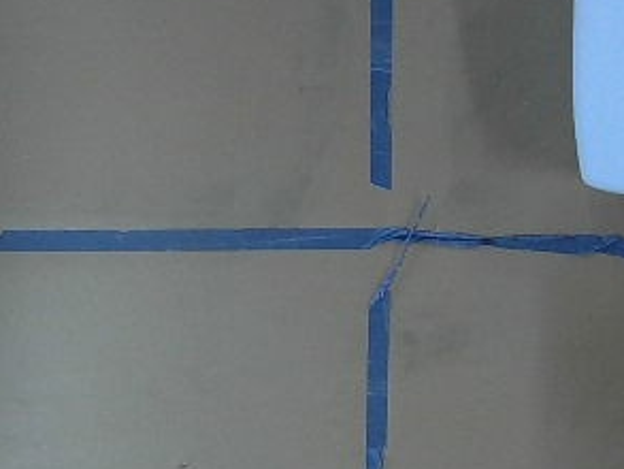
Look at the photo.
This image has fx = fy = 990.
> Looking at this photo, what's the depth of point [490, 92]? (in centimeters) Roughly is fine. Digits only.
46
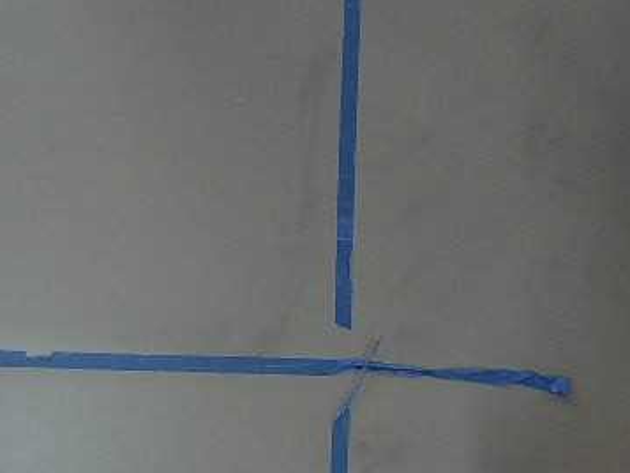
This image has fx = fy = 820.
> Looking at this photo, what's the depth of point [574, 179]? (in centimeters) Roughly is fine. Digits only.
51
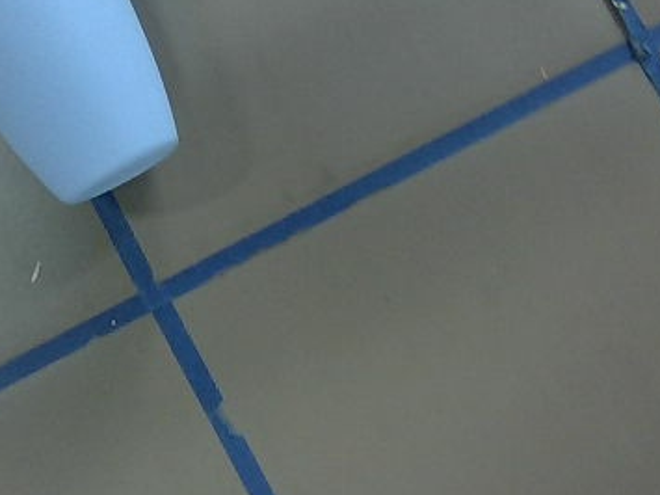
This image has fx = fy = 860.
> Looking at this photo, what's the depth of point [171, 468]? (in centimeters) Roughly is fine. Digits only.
37
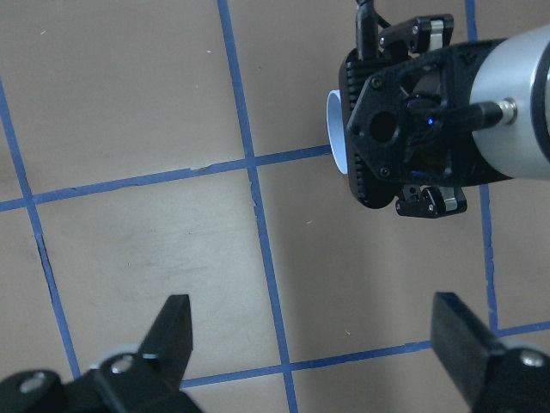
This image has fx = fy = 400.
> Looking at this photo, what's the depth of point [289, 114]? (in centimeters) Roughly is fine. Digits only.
41
